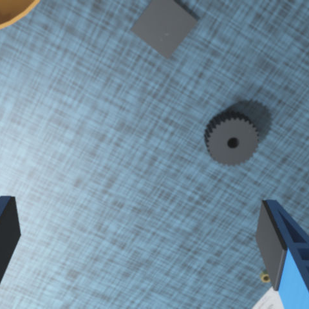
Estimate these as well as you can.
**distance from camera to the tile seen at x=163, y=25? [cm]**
39.4 cm

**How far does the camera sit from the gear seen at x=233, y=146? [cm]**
43.4 cm

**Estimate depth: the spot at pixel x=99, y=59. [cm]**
40.9 cm

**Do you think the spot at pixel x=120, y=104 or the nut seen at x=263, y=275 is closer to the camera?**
the spot at pixel x=120, y=104

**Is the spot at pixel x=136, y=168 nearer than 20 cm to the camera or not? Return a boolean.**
false

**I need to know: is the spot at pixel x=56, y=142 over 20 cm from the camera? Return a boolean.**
true

